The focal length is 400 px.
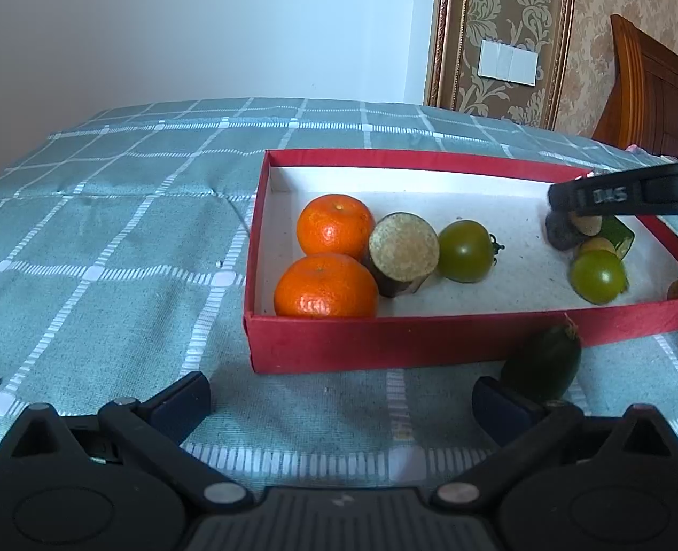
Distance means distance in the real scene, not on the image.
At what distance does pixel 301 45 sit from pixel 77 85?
51.1cm

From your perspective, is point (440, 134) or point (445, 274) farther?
point (440, 134)

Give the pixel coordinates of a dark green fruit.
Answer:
(545, 364)

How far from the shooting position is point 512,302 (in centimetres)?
21.1

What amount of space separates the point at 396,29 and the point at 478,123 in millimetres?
396

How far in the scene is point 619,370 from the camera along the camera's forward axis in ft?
0.56

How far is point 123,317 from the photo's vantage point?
0.604 ft

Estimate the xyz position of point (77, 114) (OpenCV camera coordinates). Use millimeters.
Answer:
(-596, -370, 709)

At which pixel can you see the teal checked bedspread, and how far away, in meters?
[86, 243], 0.238 meters

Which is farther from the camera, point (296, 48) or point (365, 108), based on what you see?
point (296, 48)

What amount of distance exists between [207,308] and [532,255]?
0.700ft

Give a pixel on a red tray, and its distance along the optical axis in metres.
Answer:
[406, 342], 0.156 metres

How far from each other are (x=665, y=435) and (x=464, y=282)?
16.0cm

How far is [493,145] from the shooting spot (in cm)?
47.2

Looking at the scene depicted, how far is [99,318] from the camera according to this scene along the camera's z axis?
18.2cm

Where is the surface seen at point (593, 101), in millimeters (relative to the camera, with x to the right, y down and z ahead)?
(778, -538, 954)

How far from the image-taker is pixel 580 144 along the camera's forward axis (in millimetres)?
556

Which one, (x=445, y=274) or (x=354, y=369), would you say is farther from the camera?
(x=445, y=274)

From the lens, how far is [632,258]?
0.26 metres

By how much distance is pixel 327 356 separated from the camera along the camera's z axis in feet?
0.52
